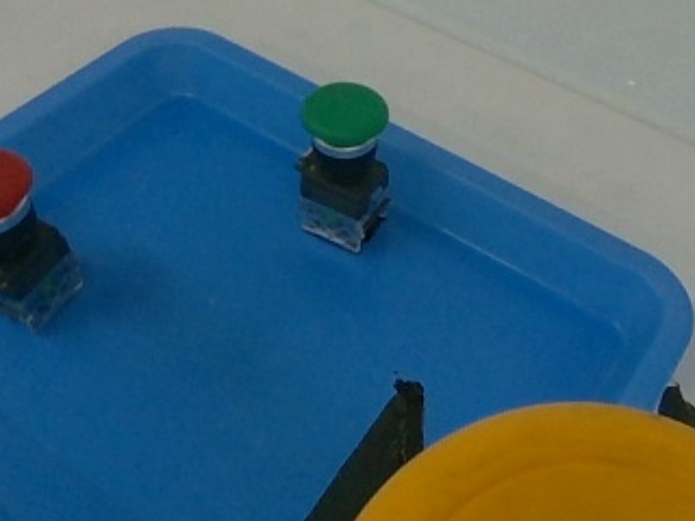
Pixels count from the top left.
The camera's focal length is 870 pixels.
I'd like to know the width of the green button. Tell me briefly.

A gripper closing on the green button needs an opening of about 3.7 centimeters.

